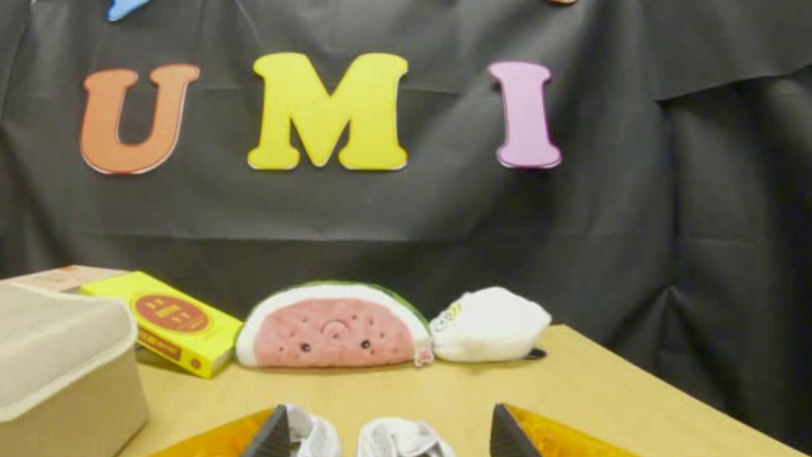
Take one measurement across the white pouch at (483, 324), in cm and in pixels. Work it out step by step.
Physical size ~ 19.5 cm
Edge pixels: (428, 327), (551, 322)
Apparent size = sqrt((551 - 428)**2 + (327 - 322)**2) = 123 px
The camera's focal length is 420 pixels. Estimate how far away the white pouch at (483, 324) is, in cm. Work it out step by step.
Depth = focal length * physical size / apparent size = 420 * 19.5 / 123 = 66.6 cm
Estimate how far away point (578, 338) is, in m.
0.74
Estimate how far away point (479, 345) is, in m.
0.61
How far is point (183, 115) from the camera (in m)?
0.86
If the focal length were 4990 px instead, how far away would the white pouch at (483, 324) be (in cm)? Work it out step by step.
Depth = focal length * physical size / apparent size = 4990 * 19.5 / 123 = 791.1 cm
